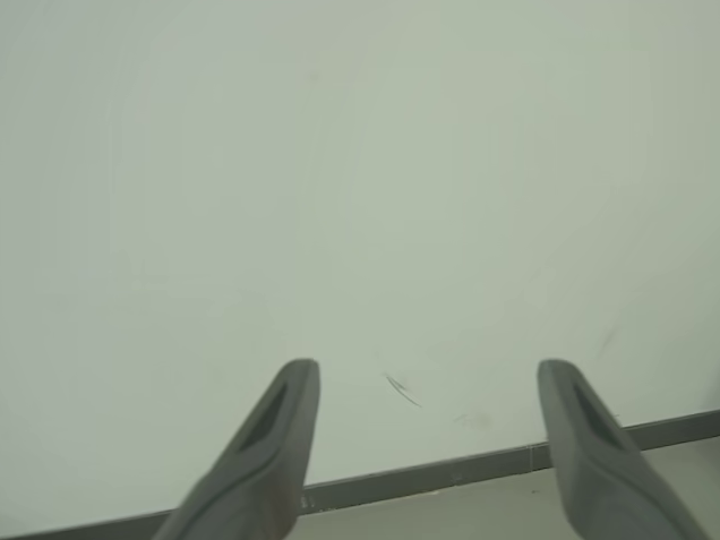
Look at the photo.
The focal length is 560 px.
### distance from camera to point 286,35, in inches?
Maybe 19.0 in.

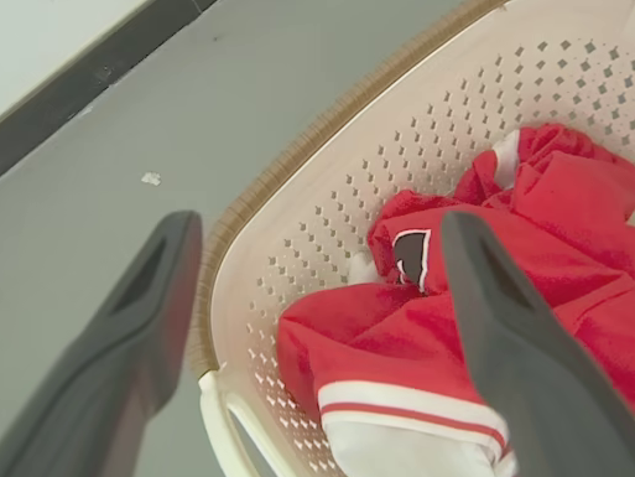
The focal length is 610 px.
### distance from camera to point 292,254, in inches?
Maybe 12.9 in.

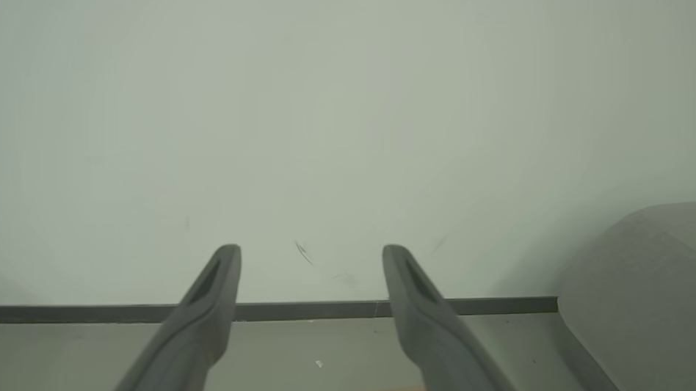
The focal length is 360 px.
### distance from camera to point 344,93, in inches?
Maybe 20.1 in.

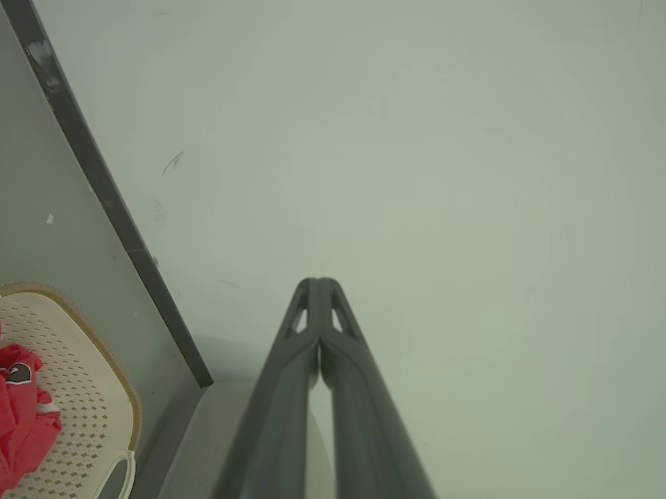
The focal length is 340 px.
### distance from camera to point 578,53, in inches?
Maybe 16.3 in.

